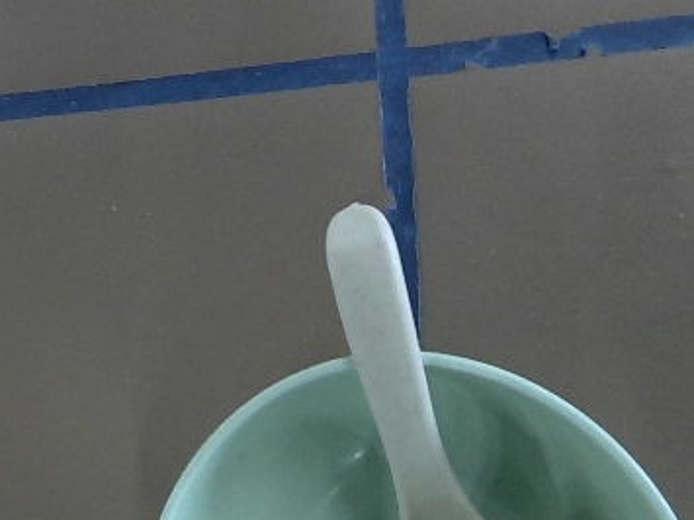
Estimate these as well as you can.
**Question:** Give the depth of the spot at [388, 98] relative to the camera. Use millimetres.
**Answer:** 294

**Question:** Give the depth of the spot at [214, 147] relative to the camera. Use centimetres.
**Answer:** 30

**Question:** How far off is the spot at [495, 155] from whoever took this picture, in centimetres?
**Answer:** 29

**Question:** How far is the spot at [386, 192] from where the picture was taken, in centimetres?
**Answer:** 29

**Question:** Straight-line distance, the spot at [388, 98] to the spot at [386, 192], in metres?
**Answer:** 0.03

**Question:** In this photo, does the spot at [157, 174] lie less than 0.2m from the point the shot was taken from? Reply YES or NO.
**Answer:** NO

